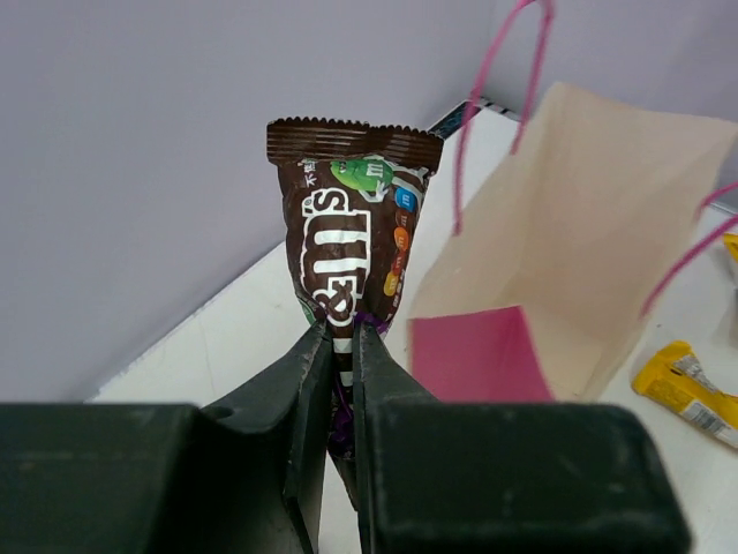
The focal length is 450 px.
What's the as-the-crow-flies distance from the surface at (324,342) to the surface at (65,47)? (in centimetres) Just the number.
32.6
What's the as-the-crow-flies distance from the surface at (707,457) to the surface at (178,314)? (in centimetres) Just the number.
55.8
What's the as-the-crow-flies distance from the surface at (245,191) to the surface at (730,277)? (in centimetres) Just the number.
54.7
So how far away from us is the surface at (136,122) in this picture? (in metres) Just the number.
0.376
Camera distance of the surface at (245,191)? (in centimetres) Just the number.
50.6
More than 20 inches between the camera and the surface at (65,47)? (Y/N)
N
